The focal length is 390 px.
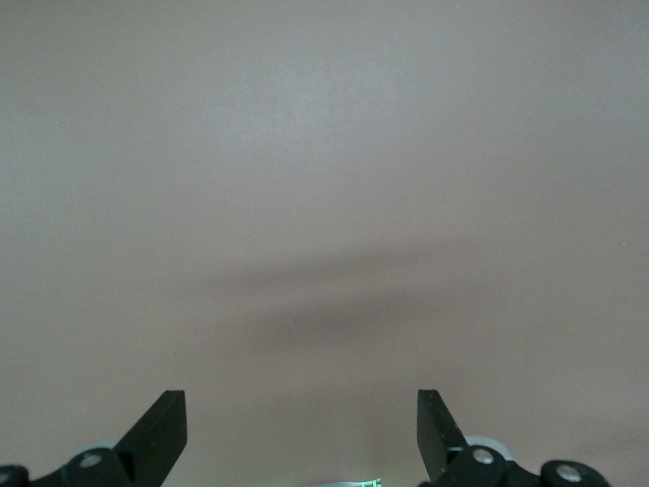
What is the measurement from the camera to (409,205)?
0.571 m

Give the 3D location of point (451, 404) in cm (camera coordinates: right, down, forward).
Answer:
(20.3, 25.6, 64.1)

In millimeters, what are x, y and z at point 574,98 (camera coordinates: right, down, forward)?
(345, -208, 545)

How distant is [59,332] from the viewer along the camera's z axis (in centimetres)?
59.9

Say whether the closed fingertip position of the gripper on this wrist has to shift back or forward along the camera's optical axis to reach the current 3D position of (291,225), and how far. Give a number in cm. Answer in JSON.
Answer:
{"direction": "forward", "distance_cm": 40.9}

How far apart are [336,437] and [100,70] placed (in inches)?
25.61

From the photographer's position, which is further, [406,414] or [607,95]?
[406,414]

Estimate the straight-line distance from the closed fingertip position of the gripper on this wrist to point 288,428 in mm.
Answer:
536

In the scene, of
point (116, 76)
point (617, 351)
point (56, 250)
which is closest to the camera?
point (116, 76)

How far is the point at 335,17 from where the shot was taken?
0.516 meters

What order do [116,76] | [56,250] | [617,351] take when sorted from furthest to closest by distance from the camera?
[617,351]
[56,250]
[116,76]

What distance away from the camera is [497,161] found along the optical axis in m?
0.561

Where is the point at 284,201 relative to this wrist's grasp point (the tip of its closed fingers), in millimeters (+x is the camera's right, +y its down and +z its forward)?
(-52, -129, 401)

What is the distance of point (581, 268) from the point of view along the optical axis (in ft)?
1.959

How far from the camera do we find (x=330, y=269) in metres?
0.589

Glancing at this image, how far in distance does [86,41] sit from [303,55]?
287mm

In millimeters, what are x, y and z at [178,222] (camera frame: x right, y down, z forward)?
(-215, -37, 568)

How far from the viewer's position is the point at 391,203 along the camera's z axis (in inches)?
22.43

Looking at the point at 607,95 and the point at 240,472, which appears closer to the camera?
the point at 607,95

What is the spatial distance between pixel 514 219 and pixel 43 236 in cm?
69.2

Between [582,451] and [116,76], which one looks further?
[582,451]

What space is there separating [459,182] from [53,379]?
0.696 meters

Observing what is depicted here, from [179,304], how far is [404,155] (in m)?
0.398

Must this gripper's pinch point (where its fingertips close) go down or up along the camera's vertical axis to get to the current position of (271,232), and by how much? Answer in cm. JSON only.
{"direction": "up", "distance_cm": 8.4}

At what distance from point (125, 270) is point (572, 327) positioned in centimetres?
69.6

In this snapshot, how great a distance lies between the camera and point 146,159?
0.549 metres

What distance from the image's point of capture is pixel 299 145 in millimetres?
550
